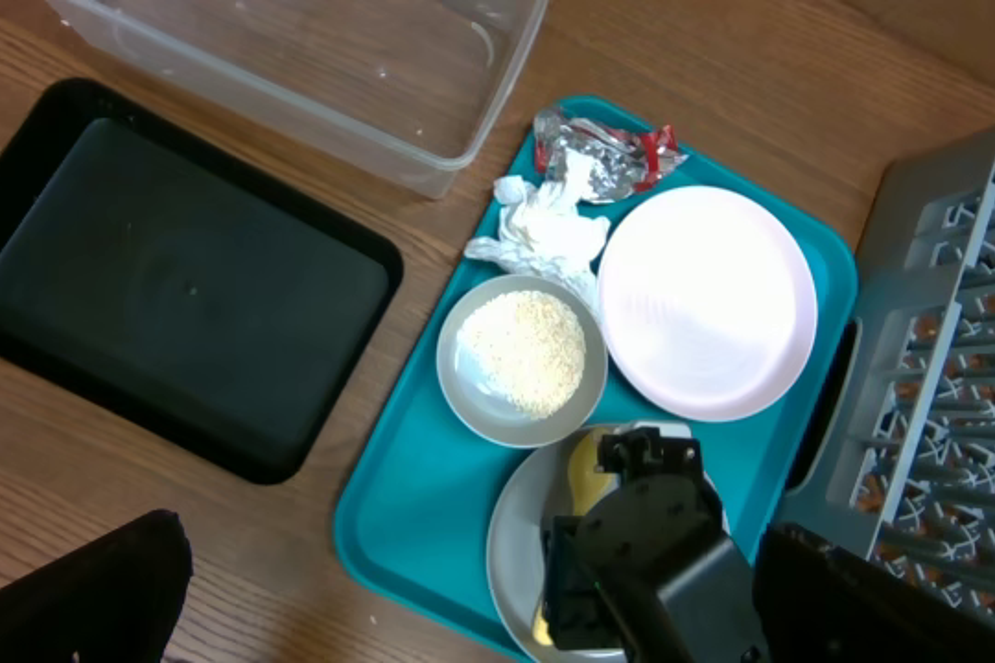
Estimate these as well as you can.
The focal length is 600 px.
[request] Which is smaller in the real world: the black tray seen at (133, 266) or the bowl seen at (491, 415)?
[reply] The bowl.
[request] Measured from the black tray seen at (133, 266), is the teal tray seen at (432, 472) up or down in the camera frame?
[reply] Down.
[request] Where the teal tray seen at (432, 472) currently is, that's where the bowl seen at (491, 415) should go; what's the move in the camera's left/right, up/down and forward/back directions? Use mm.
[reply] 43 mm left, 42 mm down, 2 mm forward.
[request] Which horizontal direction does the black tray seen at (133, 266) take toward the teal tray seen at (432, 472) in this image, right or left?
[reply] Right.
